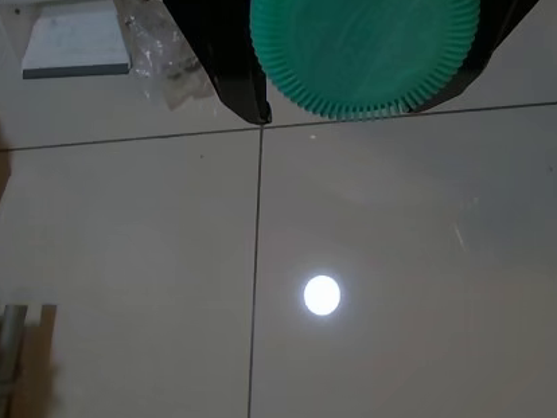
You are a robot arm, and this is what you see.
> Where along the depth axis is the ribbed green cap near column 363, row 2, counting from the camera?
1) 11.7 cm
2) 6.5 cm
2)
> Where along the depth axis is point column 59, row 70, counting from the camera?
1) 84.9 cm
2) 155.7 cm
1)
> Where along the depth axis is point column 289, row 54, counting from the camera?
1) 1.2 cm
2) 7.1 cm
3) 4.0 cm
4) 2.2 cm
2)
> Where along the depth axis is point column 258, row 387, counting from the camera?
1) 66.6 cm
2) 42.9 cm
1)
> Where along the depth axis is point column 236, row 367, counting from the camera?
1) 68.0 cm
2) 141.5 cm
1)
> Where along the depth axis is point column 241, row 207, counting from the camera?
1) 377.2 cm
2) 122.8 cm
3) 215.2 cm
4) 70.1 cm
4)
